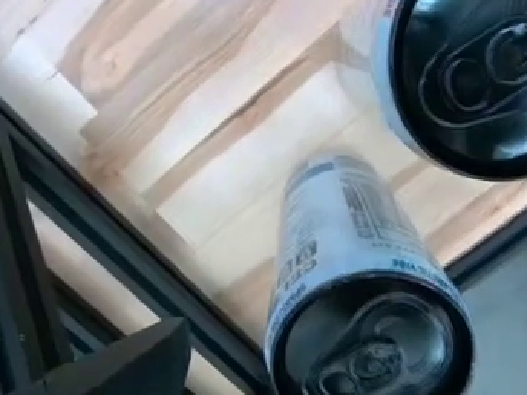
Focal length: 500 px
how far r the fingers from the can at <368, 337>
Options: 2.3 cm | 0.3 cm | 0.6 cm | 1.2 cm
2.3 cm
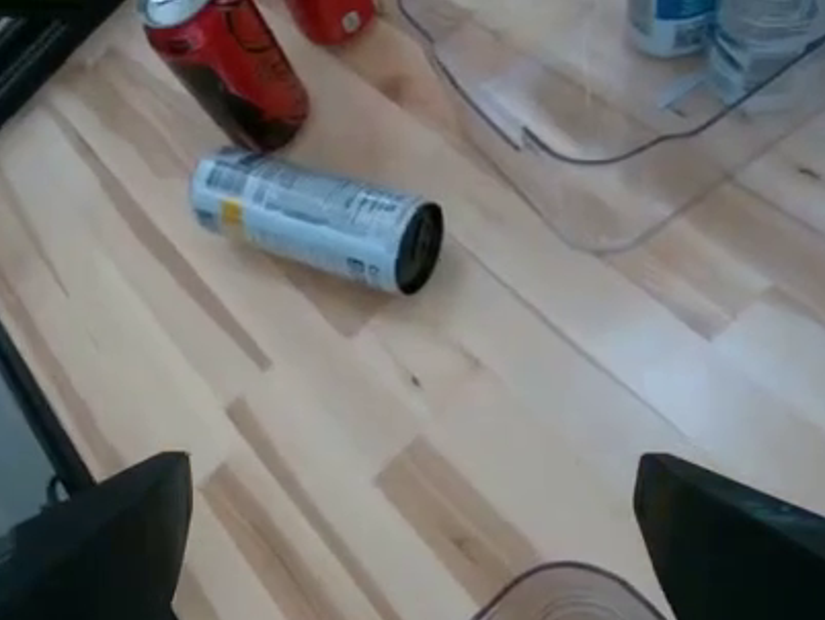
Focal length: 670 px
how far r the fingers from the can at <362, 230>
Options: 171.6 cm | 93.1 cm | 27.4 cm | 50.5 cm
27.4 cm
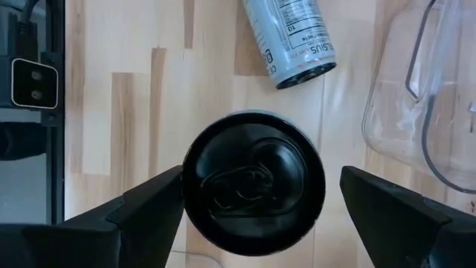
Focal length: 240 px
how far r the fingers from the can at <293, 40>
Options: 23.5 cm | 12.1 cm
12.1 cm
